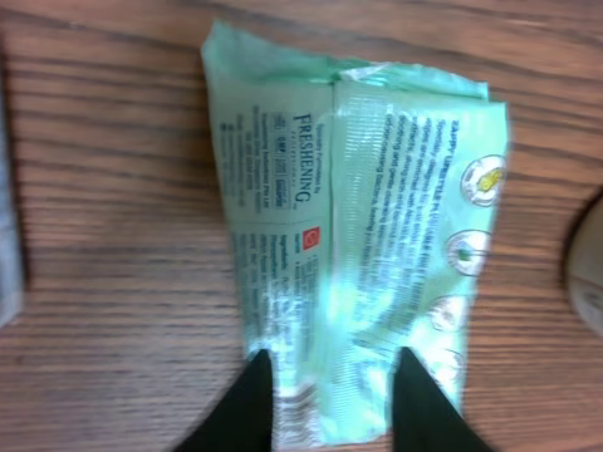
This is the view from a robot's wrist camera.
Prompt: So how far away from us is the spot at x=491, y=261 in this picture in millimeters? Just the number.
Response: 141

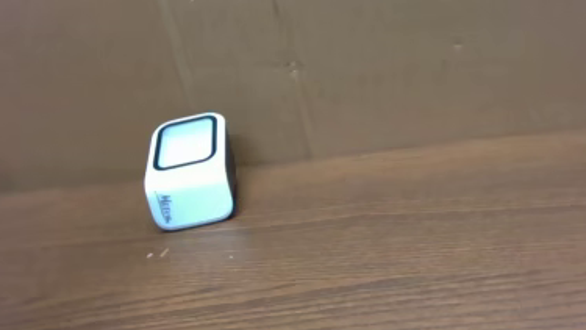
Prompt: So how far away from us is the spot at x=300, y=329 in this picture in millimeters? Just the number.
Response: 372

